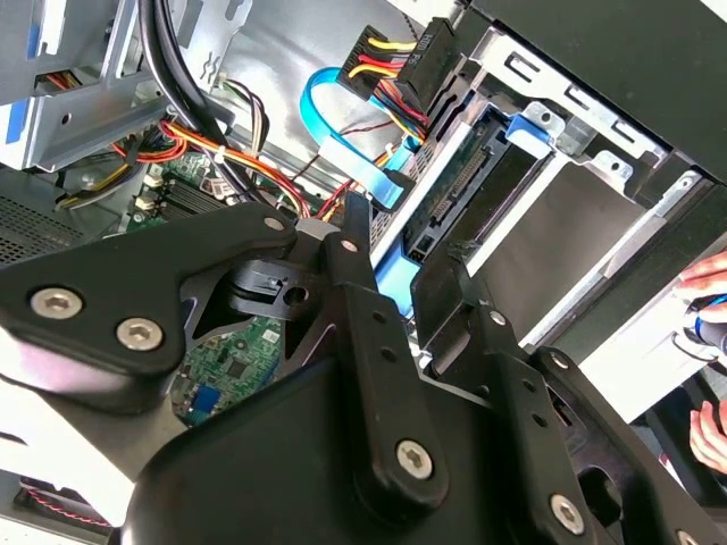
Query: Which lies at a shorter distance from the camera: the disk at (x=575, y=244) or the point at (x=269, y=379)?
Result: the disk at (x=575, y=244)
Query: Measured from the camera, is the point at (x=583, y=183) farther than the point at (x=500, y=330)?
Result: yep
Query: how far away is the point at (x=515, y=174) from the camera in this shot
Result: 18.5 centimeters
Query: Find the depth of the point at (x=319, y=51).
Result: 30.4 centimeters
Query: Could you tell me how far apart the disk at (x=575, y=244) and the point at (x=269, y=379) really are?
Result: 29.7 centimeters
